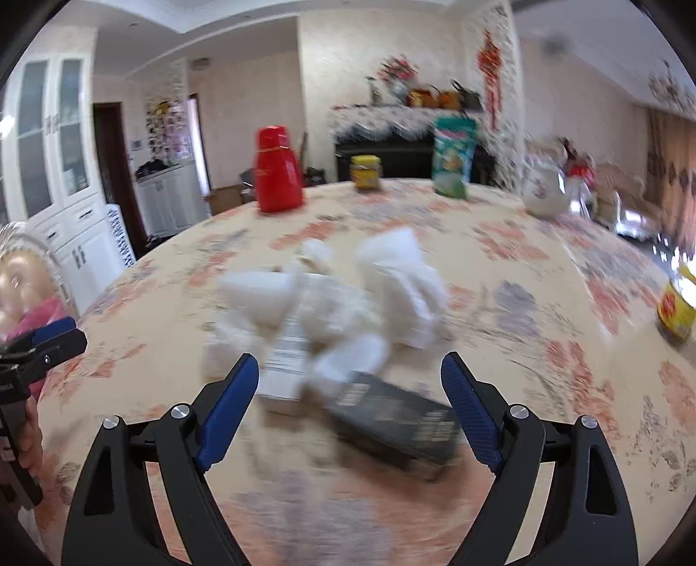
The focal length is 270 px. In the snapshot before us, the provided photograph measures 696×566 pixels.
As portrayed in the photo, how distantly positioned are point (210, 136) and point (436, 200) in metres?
4.24

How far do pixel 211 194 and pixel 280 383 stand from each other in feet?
14.20

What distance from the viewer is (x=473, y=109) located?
2019 millimetres

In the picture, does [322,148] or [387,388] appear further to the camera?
[322,148]

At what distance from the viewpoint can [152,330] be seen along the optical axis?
0.28 meters

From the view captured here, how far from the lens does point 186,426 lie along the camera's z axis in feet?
0.21

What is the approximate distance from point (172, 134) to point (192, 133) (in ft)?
0.91

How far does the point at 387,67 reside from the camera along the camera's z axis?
6.327 feet

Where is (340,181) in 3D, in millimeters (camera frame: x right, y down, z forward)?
(-87, -943, 2244)

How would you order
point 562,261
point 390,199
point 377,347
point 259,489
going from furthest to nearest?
point 390,199 → point 562,261 → point 377,347 → point 259,489

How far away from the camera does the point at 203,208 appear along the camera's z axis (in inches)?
118.91

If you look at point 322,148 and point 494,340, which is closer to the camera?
point 494,340

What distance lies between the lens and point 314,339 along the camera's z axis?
0.719 feet

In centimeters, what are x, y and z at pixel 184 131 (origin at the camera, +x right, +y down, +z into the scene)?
(-209.5, -197.1, 246.5)

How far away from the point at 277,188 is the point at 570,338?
0.69m

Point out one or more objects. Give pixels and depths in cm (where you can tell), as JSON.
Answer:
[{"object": "padded chair", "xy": [22, 279]}, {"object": "black box", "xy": [392, 418], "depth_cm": 14.4}]

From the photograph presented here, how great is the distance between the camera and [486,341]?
0.24 metres

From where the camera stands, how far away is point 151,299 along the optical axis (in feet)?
1.16
